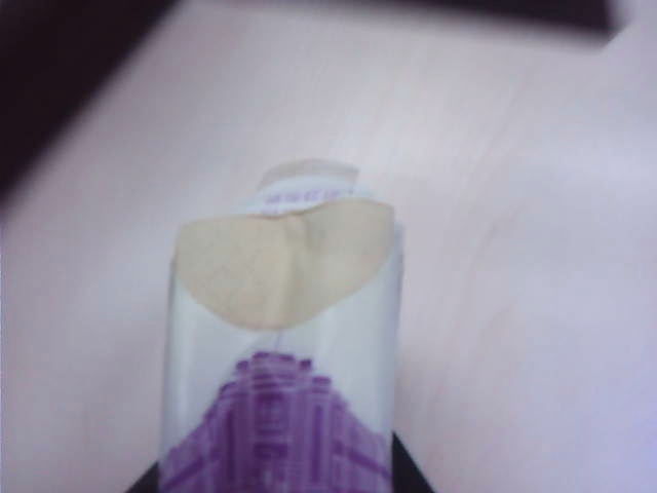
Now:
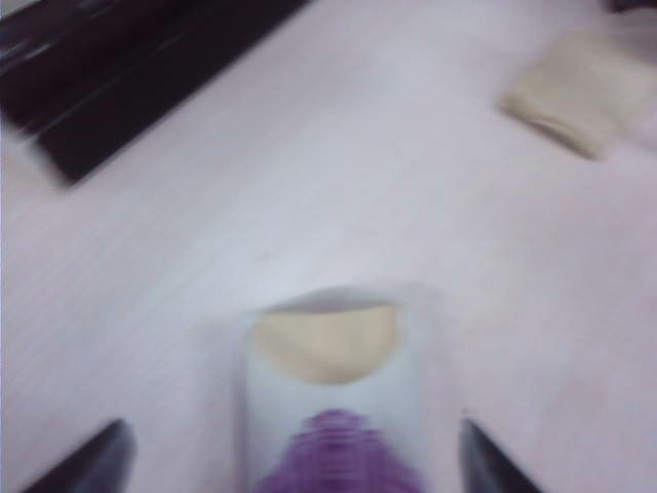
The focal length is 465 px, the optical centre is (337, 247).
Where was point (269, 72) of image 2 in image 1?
[48, 229]
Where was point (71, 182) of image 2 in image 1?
out of view
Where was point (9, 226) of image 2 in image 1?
out of view
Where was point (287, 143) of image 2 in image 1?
[83, 301]
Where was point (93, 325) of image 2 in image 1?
out of view
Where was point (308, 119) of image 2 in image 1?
[101, 267]
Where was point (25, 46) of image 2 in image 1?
out of view
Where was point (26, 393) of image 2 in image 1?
out of view
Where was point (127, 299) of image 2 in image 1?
out of view
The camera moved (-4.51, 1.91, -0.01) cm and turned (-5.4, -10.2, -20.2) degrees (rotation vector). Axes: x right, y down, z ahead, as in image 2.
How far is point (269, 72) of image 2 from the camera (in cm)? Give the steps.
Same point in image 1: (48, 229)
Lens distortion: small
Without the rotation = (48, 229) rotated by (5.4, 10.2, 20.2) degrees = (176, 110)
Shift in x = 176 - 269 = -93 px
Pixels from centre = 176 - 337 = -161 px
Depth = (focal length × move right - pixels from centre × move ahead) / shift = (465 × (-4.51) - (-161) × (-0.01)) / (-93) = (-2097.15 - 1.61) / (-93) = -2098.76 / (-93) = 22.6 cm
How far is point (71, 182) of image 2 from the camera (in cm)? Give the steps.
Same point in image 1: out of view, so can't triangulate
Estimated depth ≈ 19.2 cm
